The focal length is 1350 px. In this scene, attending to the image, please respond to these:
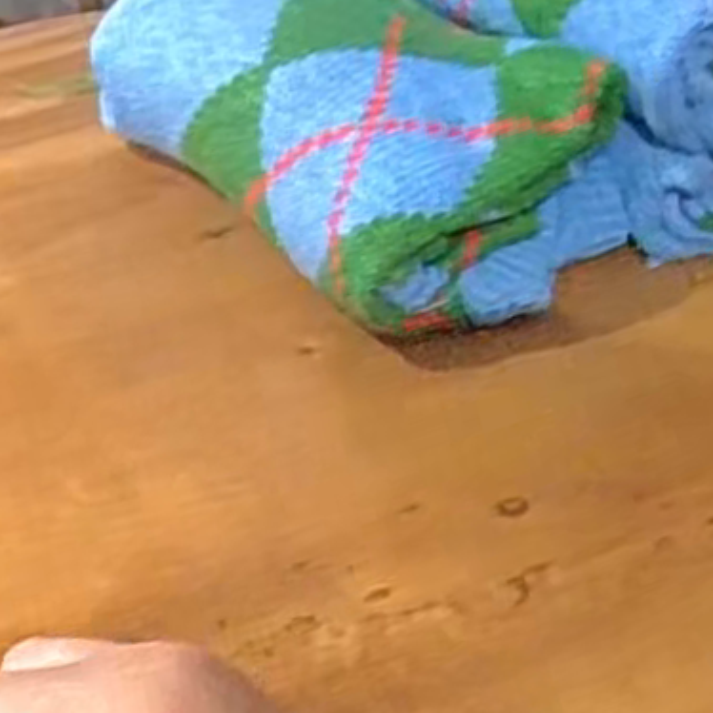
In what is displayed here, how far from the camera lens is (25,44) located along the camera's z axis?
0.85m

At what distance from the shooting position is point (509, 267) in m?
0.63

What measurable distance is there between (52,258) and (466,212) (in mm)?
199

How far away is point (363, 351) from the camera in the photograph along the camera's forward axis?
60.8 centimetres

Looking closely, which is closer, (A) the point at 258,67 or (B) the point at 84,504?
(B) the point at 84,504

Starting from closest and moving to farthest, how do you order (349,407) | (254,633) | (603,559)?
(254,633), (603,559), (349,407)

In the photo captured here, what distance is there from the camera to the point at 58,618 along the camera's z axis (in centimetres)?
47.2

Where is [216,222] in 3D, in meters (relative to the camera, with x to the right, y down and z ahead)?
(-0.070, -0.067, 0.678)

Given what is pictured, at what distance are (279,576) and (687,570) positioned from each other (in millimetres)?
159

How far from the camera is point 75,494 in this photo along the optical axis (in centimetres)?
52.1

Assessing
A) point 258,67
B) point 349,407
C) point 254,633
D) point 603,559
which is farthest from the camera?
point 258,67

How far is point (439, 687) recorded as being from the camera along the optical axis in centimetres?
46.9

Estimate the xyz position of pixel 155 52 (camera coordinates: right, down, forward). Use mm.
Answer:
(-101, -153, 680)

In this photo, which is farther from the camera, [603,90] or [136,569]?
[603,90]

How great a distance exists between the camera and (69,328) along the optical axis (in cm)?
60.1

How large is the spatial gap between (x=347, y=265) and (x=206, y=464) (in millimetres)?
111

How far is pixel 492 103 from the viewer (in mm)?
640

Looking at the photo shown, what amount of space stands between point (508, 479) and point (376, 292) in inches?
4.00

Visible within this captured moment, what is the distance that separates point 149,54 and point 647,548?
1.138 feet

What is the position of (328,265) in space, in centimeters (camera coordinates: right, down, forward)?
(-1.3, -4.0, 60.7)

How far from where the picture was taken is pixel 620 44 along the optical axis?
64.0 centimetres

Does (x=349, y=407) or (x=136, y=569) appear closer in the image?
(x=136, y=569)

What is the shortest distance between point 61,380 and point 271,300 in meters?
0.11
